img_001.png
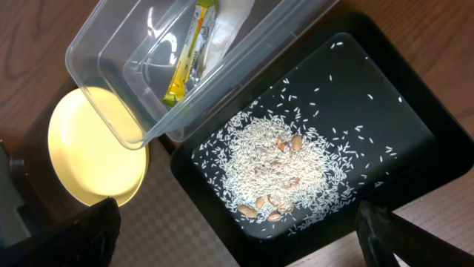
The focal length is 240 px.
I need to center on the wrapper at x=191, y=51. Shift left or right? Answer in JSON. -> {"estimate": "left"}
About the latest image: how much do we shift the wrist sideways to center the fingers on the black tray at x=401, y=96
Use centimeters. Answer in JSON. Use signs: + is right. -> {"right_cm": 17.4}
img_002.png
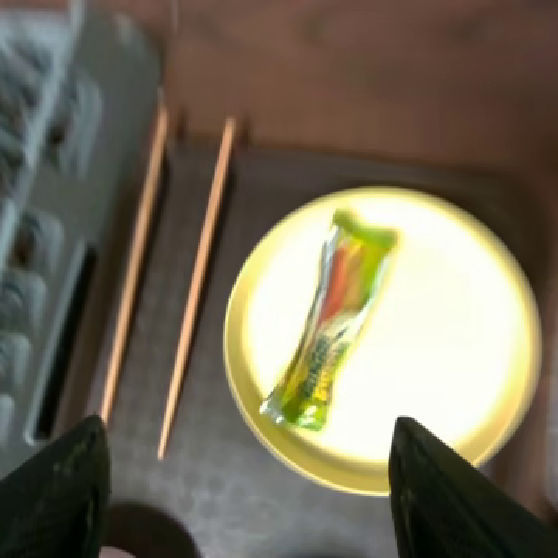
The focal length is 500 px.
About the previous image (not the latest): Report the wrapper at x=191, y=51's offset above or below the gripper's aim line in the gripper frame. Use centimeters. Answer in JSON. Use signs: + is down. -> {"down_cm": -4.1}
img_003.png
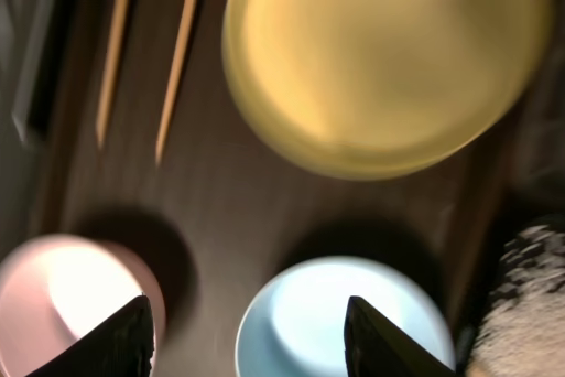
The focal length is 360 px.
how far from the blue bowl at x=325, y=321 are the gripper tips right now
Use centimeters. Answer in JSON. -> {"estimate_cm": 17.0}
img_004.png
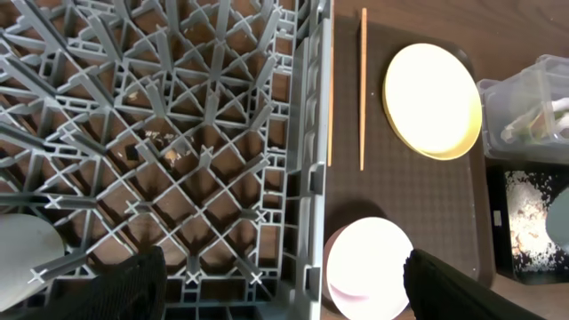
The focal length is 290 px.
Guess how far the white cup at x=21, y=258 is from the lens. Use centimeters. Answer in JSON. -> {"estimate_cm": 21.5}
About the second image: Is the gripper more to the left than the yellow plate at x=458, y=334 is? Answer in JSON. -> {"estimate": true}
